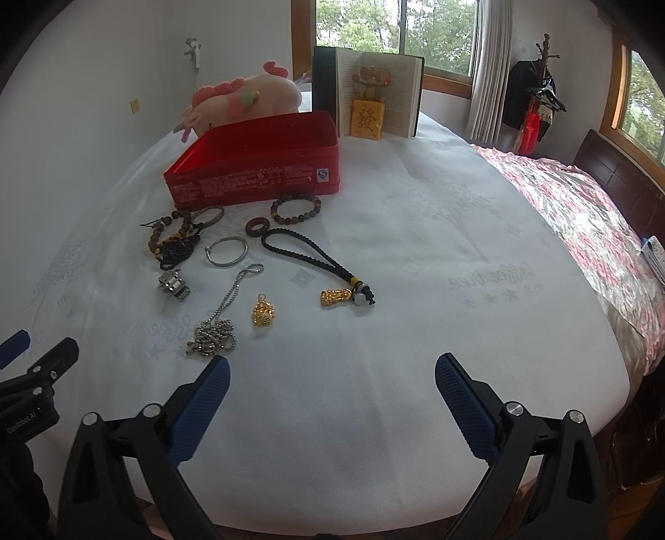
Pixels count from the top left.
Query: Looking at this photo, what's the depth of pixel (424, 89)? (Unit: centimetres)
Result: 149.4 centimetres or so.
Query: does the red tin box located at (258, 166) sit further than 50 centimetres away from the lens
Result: nope
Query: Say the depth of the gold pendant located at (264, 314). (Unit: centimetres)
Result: 20.0 centimetres, roughly.
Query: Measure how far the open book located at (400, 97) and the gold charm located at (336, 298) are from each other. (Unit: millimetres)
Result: That's roughly 494 millimetres.
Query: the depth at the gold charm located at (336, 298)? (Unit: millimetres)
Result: It's roughly 214 millimetres from the lens.
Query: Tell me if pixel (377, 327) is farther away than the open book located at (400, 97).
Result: nope
